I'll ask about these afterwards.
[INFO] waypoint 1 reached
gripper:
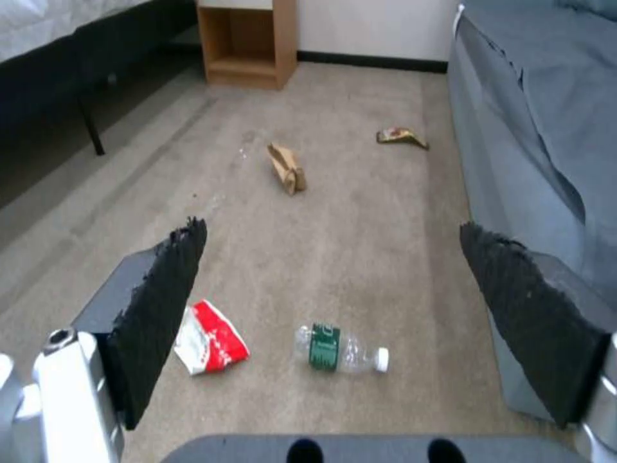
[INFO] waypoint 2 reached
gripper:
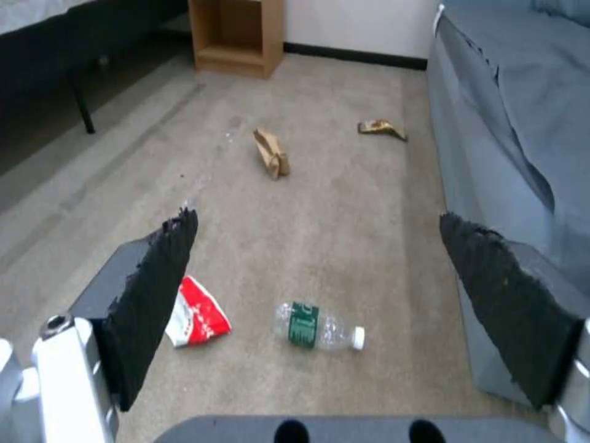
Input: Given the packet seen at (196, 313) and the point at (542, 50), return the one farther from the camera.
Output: the point at (542, 50)
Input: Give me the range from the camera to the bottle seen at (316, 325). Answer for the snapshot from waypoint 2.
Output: 57.6 cm
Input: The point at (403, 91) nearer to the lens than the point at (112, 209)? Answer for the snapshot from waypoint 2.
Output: no
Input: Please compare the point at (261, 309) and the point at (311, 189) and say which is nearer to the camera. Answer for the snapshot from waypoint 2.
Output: the point at (261, 309)
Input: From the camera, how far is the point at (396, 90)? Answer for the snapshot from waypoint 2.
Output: 150.1 cm
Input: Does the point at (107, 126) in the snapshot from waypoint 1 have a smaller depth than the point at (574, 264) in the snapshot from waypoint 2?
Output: no
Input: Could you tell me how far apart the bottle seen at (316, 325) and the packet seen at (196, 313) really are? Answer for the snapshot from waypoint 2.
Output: 24.8 cm
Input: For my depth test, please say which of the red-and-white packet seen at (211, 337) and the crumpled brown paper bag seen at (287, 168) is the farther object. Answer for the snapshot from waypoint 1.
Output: the crumpled brown paper bag
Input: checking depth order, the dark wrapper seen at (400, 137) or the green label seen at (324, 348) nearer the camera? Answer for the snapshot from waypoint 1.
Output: the green label
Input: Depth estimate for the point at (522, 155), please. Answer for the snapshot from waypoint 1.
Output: 56.7 cm
